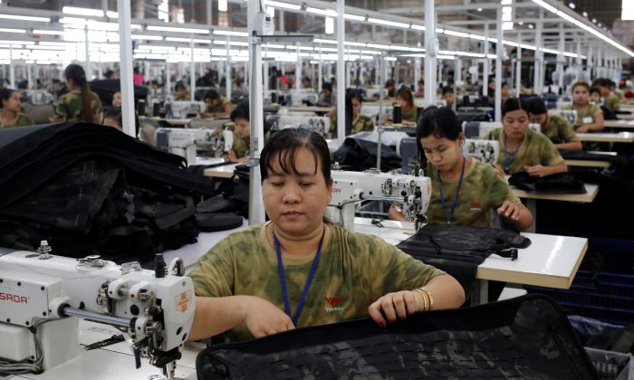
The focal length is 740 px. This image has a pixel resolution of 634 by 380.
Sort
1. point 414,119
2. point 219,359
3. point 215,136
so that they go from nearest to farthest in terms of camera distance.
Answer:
1. point 219,359
2. point 215,136
3. point 414,119

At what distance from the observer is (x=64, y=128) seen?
2.50 metres

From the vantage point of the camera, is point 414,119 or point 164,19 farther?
point 164,19

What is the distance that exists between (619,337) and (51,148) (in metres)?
2.34

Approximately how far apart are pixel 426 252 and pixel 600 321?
1.07m

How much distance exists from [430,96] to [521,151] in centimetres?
139

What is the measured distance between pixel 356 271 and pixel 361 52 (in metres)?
18.4

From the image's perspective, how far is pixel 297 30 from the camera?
14.6 metres

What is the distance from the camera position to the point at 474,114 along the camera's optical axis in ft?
27.6

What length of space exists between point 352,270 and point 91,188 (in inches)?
41.1

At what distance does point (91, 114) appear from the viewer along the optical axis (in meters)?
6.73

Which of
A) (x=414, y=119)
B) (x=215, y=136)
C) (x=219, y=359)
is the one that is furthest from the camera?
(x=414, y=119)

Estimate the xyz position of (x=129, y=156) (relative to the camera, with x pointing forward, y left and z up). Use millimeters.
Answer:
(2875, 722, 128)

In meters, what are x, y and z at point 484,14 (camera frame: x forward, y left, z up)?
(10.45, -2.34, 2.47)

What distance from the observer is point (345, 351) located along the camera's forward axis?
165cm

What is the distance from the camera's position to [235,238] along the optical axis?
2.03 metres

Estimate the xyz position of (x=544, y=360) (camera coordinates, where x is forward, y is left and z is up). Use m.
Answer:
(1.71, -0.52, -0.39)

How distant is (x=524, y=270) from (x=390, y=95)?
501 inches

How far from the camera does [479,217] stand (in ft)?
11.7

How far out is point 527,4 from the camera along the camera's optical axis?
8.41m

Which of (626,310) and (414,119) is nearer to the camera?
(626,310)

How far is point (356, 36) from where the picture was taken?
54.1 feet

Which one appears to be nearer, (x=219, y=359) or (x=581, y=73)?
(x=219, y=359)
